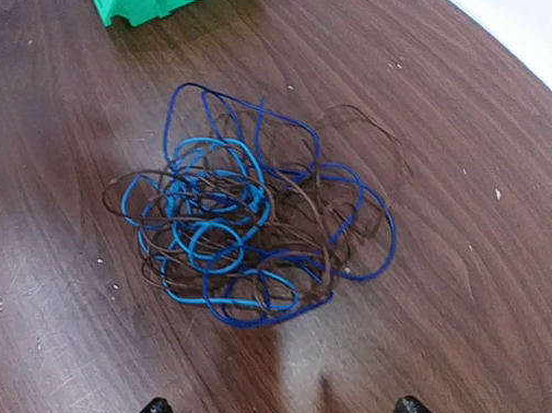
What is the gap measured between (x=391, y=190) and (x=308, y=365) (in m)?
0.129

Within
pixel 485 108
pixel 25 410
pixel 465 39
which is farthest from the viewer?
pixel 465 39

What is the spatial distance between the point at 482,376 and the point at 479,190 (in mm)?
134

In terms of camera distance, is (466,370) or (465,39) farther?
(465,39)

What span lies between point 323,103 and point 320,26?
9.4cm

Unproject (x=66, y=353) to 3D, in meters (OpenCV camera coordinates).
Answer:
(-0.137, 0.094, 0.202)

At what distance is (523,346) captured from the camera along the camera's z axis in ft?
0.667

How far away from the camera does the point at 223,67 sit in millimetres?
292

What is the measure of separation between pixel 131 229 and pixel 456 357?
9.01 inches

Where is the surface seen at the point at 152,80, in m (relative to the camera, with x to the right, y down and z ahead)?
(-0.103, -0.106, 0.288)

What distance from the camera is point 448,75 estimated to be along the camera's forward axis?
11.61 inches

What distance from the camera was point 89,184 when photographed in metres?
0.249

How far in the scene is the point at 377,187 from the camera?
24.9cm

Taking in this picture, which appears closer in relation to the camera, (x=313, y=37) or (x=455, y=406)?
(x=455, y=406)

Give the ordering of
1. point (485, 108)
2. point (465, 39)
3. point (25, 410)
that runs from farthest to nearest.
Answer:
point (465, 39) → point (485, 108) → point (25, 410)

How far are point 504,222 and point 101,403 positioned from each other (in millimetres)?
305

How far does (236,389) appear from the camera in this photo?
0.197 m

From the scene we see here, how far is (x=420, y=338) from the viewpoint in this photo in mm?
209

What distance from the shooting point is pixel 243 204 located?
0.234 metres

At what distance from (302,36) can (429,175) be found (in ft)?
0.541

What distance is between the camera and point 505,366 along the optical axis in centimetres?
19.9

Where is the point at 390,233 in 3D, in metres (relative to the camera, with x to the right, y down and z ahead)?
(0.076, 0.017, 0.236)

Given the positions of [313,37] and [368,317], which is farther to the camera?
[313,37]
